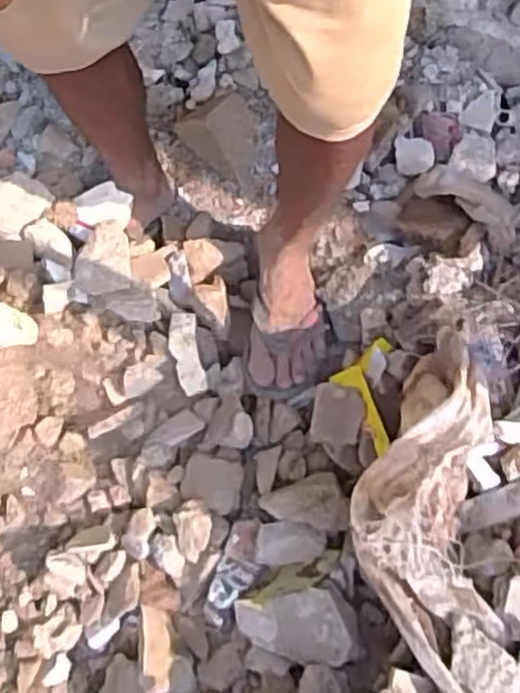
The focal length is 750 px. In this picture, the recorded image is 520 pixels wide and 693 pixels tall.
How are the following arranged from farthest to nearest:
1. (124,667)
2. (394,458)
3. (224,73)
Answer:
(224,73)
(124,667)
(394,458)

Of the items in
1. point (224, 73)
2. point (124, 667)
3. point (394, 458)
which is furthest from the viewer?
point (224, 73)

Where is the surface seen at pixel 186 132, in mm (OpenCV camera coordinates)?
(-113, -332, 1109)

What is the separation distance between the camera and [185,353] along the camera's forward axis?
3.302 ft

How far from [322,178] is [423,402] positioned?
0.242m

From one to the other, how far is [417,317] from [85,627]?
20.88 inches

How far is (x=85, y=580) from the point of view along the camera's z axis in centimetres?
92.6

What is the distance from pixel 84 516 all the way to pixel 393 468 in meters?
0.480

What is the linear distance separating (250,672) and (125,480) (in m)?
0.255

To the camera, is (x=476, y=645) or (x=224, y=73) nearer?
(x=476, y=645)

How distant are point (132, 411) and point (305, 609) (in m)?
0.317

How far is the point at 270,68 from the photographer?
60.0 cm

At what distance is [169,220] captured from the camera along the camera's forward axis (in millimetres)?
1130

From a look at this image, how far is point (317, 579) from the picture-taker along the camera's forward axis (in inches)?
34.09

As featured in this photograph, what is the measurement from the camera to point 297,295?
1.004m

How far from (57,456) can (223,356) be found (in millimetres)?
255

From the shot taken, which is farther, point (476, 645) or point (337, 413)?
point (337, 413)

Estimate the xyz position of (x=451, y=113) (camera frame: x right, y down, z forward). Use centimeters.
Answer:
(28.6, -34.9, 108.3)

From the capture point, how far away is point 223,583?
0.908m

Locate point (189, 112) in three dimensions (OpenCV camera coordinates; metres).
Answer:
(-0.110, -0.367, 1.117)

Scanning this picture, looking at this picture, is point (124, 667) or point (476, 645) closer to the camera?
point (476, 645)

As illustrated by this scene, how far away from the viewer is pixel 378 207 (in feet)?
3.513

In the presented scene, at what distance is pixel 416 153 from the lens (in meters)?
1.076
